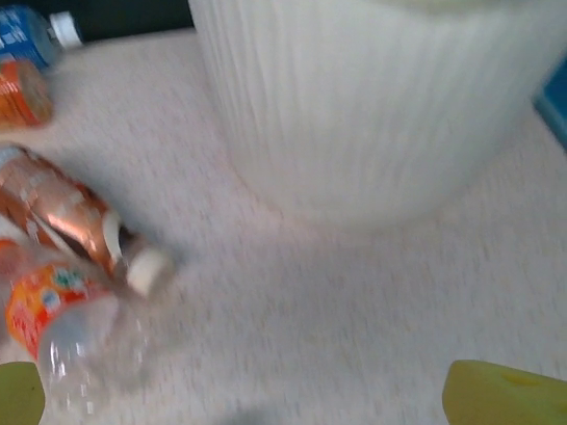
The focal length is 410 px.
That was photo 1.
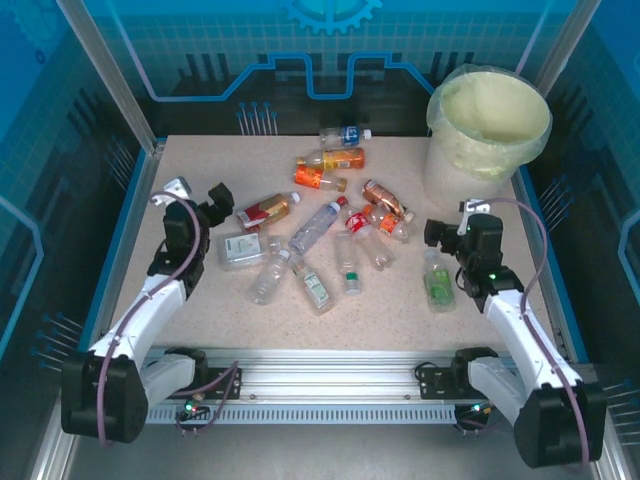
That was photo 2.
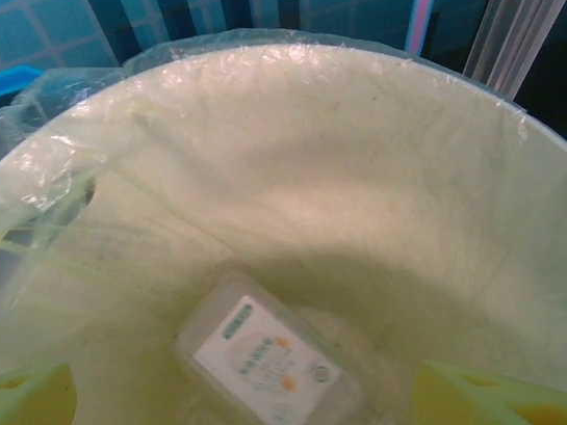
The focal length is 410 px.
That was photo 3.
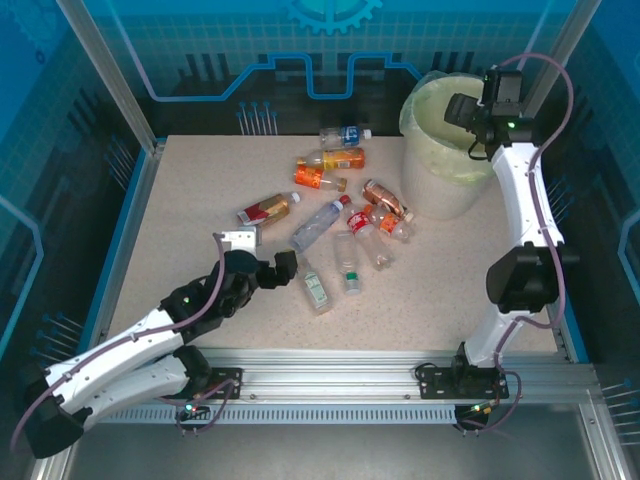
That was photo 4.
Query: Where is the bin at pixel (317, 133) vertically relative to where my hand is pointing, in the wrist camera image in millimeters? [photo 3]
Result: Up by 25 mm
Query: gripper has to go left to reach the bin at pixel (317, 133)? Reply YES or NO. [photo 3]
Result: NO
